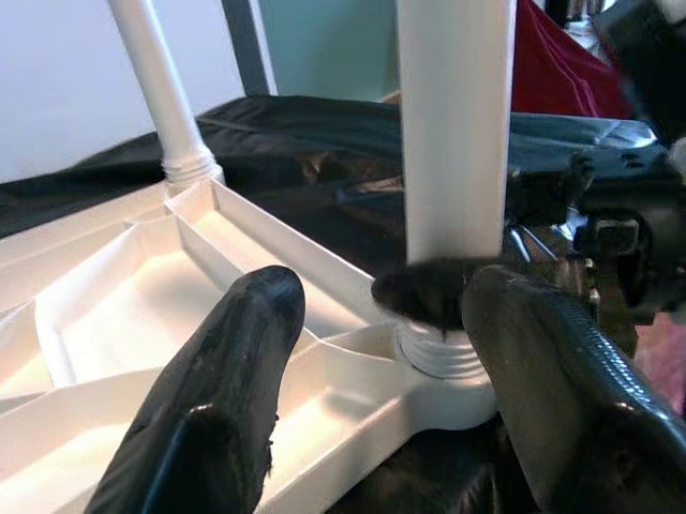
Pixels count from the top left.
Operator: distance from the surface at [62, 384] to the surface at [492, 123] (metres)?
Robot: 0.224m
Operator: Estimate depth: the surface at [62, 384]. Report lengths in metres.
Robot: 0.209m
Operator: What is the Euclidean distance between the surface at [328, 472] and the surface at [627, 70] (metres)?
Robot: 0.179m
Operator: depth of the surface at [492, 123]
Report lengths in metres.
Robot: 0.133m
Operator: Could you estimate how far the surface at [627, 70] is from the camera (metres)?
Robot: 0.147m
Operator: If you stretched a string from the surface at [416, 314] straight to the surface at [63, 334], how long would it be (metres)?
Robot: 0.223m
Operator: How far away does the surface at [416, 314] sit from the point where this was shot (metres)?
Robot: 0.148m
